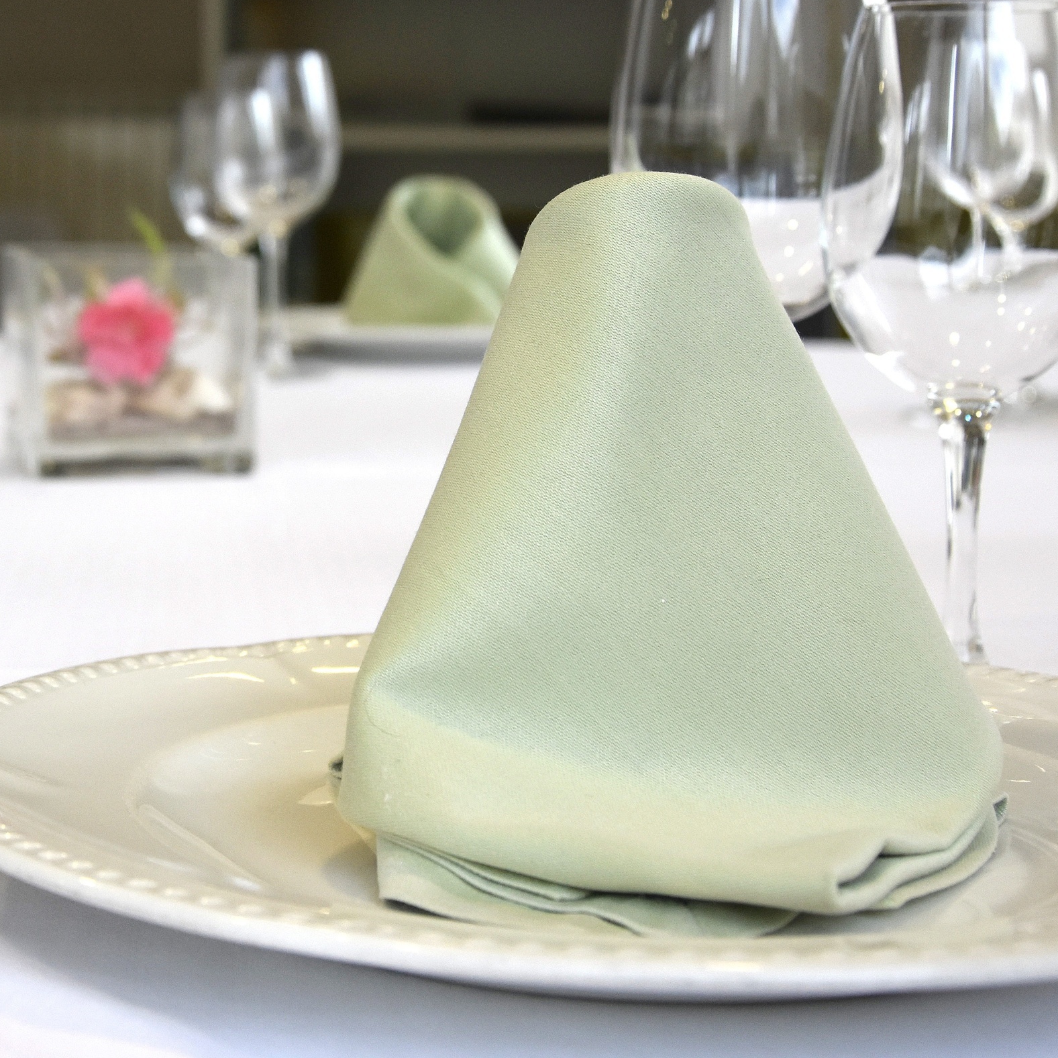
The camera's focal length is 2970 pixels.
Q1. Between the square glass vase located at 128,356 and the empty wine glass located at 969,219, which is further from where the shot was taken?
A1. The square glass vase.

